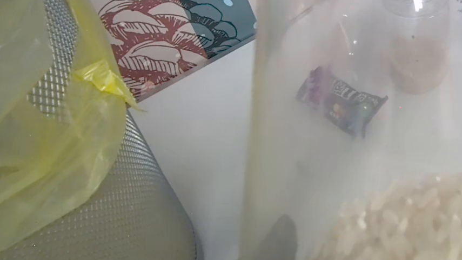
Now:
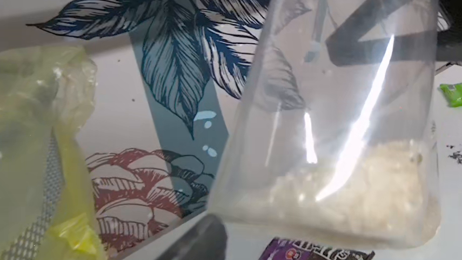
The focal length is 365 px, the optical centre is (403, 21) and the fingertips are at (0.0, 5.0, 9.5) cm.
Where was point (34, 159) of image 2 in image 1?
[31, 9]
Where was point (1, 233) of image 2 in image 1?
[18, 78]
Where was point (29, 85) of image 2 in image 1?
out of view
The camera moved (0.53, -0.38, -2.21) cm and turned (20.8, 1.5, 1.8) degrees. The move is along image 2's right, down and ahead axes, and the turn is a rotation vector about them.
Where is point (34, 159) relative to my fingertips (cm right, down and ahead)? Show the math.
Same point in image 1: (31, 9)
Lens distortion: small
Without the rotation = (31, 9) rotated by (-20.8, -1.5, -1.8) degrees = (-12, 161)
Disparity in x = -12 − 34 = -46 px
Pixels from centre = -12 − 403 = -415 px
Depth = (focal length × move right − pixels from centre × move ahead) ÷ disparity = (365 × 0.53 − (-415) × (-2.21)) ÷ (-46) = (193.45 − 917.15) ÷ (-46) = -723.7 ÷ (-46) = 15.7 cm
Right of the camera ≈ -15.9 cm
Down from the camera ≈ 5.6 cm
Offset = (right, down, depth) − fingertips = (-15.9, 5.6, 15.7) − (0.0, 5.0, 9.5) = (-15.9, 0.6, 6.2) cm
Between the fingers? no
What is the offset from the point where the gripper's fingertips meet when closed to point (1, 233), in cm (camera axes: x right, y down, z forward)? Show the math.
Same point in image 1: (18, 78)
Lens distortion: small
Without the rotation = (18, 78) rotated by (-20.8, -1.5, -1.8) degrees = (-58, 249)
Disparity in x = -58 − 1 = -59 px
Pixels from centre = -58 − 403 = -461 px
Depth = (focal length × move right − pixels from centre × move ahead) ÷ disparity = (365 × 0.53 − (-461) × (-2.21)) ÷ (-59) = (193.45 − 1018.81) ÷ (-59) = -825.36 ÷ (-59) = 14.0 cm
Right of the camera ≈ -15.5 cm
Down from the camera ≈ 7.6 cm
Offset = (right, down, depth) − fingertips = (-15.5, 7.6, 14.0) − (0.0, 5.0, 9.5) = (-15.5, 2.6, 4.5) cm
Between the fingers? no
